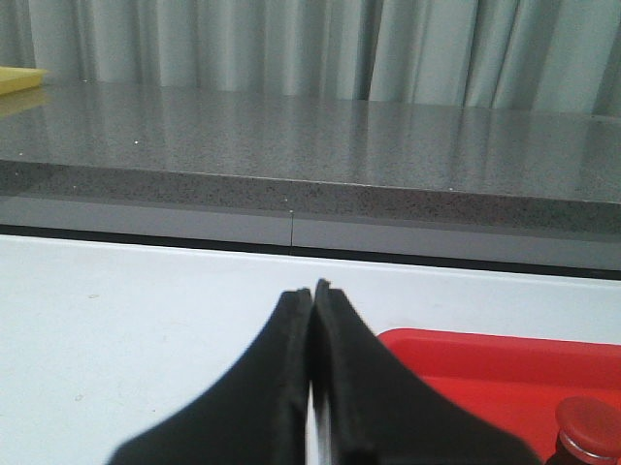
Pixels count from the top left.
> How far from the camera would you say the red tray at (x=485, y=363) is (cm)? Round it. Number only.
38
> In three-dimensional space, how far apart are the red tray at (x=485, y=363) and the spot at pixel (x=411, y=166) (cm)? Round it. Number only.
29
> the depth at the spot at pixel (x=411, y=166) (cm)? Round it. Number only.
61
